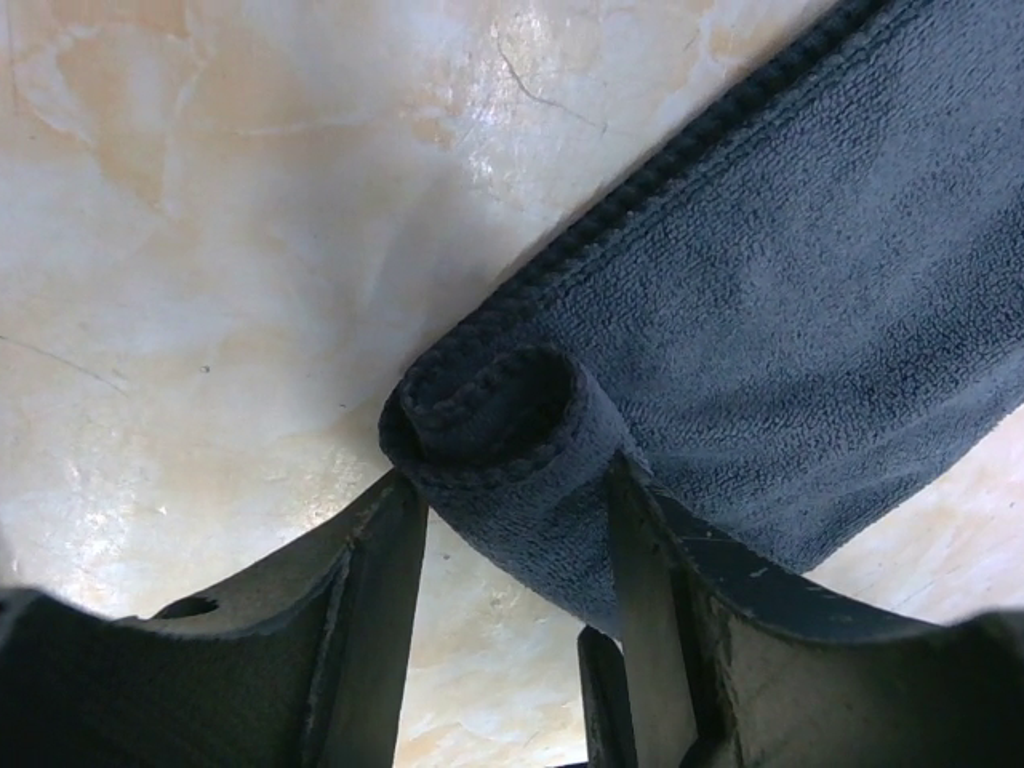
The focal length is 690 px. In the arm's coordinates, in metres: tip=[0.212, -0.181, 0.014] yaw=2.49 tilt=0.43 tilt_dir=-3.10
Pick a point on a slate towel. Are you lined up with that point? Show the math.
Slate towel: at (888, 239)
Where the gripper would land: (512, 473)
Error right in the image ≈ 0.084 m
Error up in the image ≈ 0.044 m
Image right, in the arm's axes = (cos(yaw), sin(yaw)) = (cos(2.49), sin(2.49)) = (-0.795, 0.606)
Image up, in the arm's axes = (-sin(yaw), cos(yaw)) = (-0.606, -0.795)
Move = error right × image right + error up × image up = 0.084 × (-0.795, 0.606) + 0.044 × (-0.606, -0.795) = (-0.093, 0.016) m
New position = tip + move = (0.212, -0.181) + (-0.093, 0.016) = (0.119, -0.165) m
Length of the move = √((-0.093)² + 0.016²) = 0.094 m
Lined up (within 0.02 m)? 0.094 ≥ 0.02, so no
